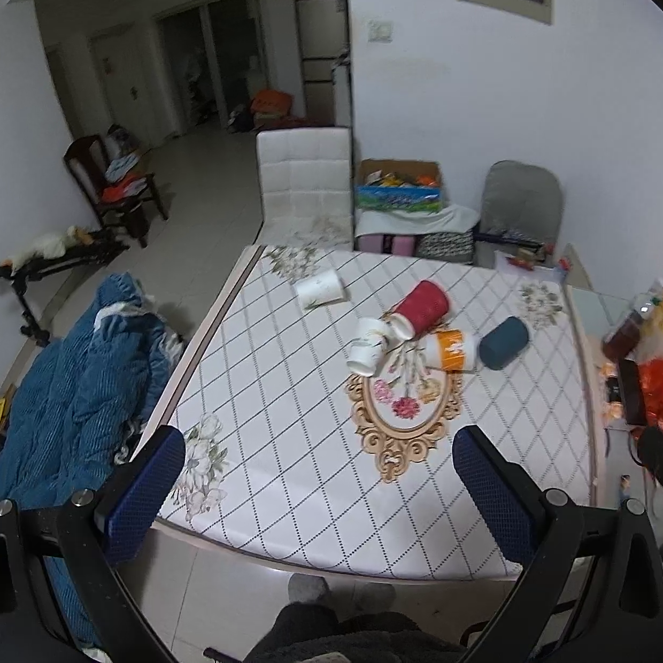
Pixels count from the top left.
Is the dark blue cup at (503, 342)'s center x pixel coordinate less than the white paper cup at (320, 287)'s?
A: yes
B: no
B
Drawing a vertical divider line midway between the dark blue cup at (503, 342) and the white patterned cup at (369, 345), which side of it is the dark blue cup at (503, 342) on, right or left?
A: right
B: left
A
